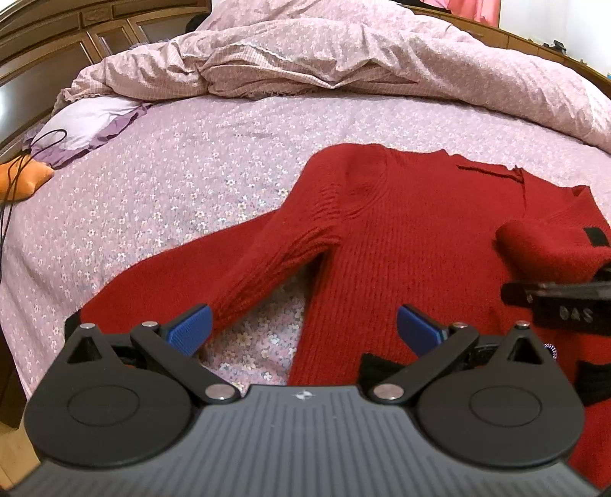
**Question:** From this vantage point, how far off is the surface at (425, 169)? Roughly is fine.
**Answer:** 35 centimeters

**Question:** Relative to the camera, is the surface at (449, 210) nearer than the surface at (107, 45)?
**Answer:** yep

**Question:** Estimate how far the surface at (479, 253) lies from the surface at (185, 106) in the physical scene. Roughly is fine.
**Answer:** 69 centimeters

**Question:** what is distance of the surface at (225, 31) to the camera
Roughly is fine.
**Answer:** 60 centimeters

